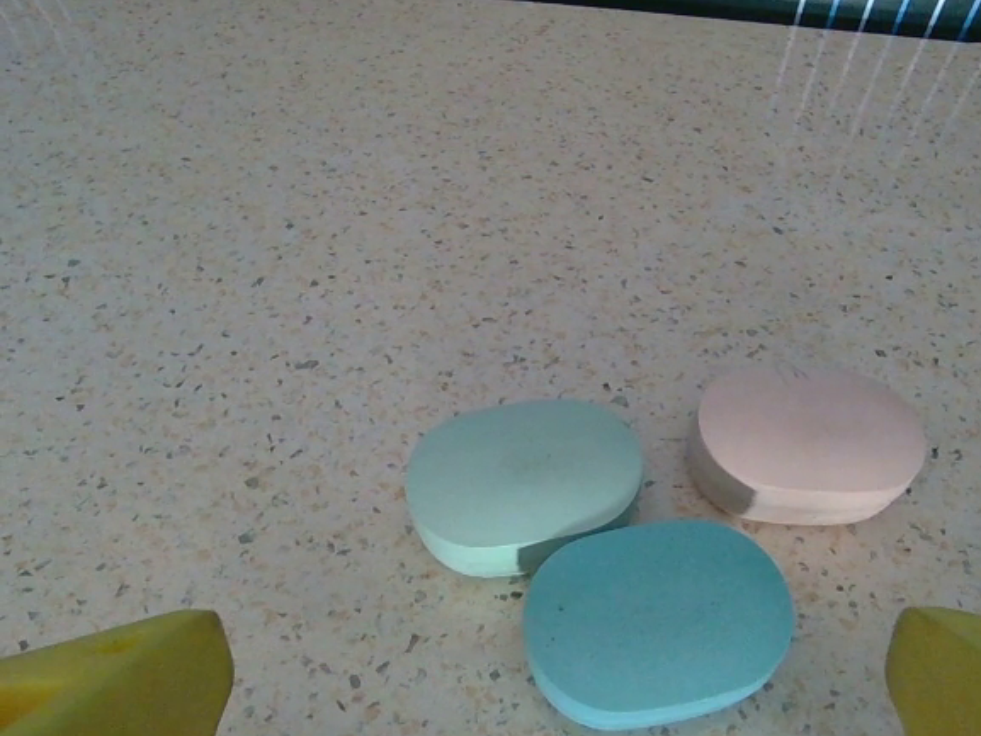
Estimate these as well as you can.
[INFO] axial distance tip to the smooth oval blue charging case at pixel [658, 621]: 3.6 centimeters
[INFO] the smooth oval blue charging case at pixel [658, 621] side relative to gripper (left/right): right
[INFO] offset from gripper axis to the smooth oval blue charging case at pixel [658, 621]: right: 2.2 centimeters, down: 3.2 centimeters
